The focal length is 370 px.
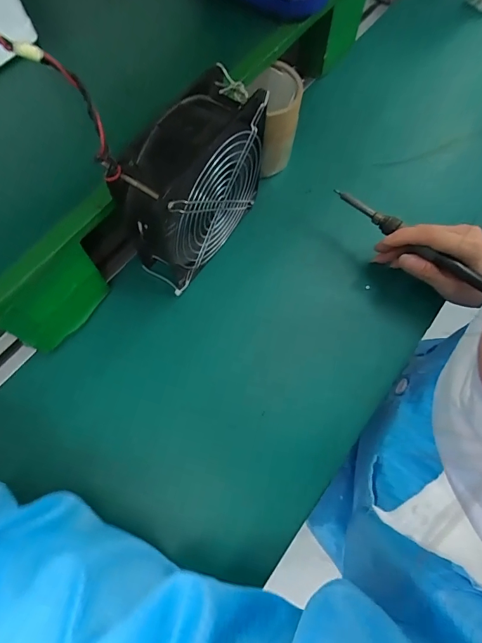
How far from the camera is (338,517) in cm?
45.5

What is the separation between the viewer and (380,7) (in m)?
0.534

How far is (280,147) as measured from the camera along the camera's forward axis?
41.8 cm

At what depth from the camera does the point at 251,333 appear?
444 mm

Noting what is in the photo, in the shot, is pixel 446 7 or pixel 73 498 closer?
pixel 73 498

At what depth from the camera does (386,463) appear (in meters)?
0.276

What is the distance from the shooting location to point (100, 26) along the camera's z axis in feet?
1.638

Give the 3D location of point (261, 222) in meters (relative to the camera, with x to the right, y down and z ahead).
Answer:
(0.024, -0.118, 0.445)

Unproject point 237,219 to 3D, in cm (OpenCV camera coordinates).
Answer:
(-0.4, -11.0, 40.4)

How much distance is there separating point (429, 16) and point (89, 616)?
739 millimetres

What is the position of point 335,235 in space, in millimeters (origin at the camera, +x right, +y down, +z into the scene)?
(112, -102, 444)

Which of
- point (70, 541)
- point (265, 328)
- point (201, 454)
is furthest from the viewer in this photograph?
point (265, 328)

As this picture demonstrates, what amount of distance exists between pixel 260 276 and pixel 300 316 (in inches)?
2.69

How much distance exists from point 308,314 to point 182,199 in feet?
0.701

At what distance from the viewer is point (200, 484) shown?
0.384 m

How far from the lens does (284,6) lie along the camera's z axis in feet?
1.249

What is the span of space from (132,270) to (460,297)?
0.338 meters

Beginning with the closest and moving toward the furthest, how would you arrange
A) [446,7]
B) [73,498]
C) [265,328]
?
[73,498], [265,328], [446,7]

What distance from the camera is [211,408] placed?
0.427 meters

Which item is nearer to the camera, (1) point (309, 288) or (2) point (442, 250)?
(2) point (442, 250)

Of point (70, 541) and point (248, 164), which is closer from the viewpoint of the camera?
point (70, 541)

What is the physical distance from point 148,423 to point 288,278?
229mm

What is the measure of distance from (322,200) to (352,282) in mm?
112
